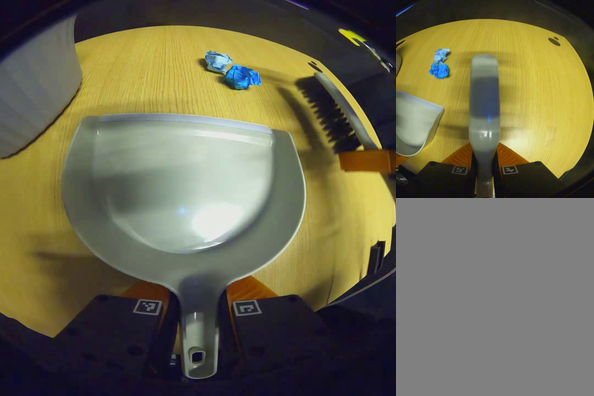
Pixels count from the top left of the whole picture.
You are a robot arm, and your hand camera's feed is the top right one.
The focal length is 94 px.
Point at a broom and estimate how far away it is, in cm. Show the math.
Pixel: (483, 99)
Opposite edges: (468, 129), (500, 129)
Span in pixels = 500 - 468 = 32 px
Actual span ≈ 3.7 cm
Depth = focal length × actual span / span in pixels = 94 × 3.7 / 32 = 10.9 cm
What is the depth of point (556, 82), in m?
0.19
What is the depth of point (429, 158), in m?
0.17
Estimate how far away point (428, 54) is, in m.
0.23
